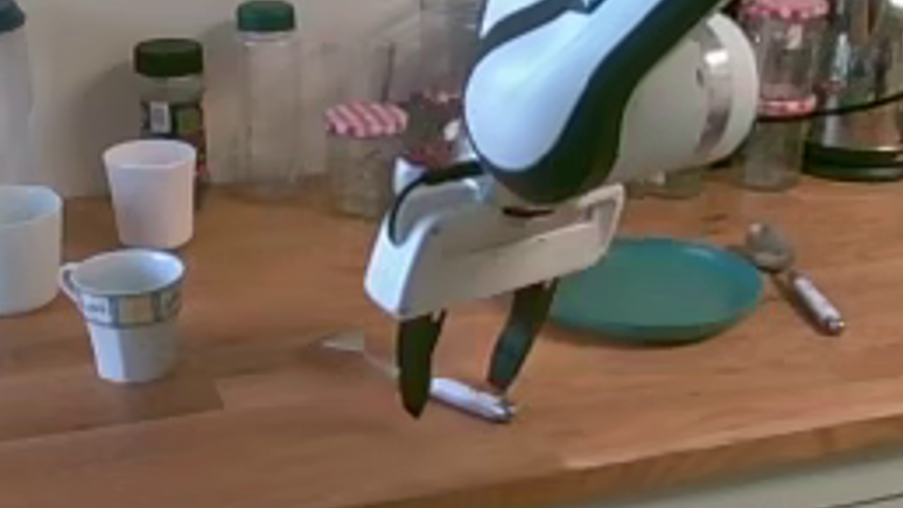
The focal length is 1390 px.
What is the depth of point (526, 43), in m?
0.70
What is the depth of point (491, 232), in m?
0.88
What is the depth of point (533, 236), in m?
0.91
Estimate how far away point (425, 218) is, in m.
0.83
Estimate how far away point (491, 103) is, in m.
0.71
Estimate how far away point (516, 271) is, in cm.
91.5
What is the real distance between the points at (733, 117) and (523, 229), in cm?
17.9
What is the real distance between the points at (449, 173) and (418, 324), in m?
0.11
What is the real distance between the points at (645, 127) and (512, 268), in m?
0.21
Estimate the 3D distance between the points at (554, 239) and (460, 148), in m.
0.10
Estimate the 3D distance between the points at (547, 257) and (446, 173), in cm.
12.2
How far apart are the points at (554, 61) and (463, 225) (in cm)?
18.5
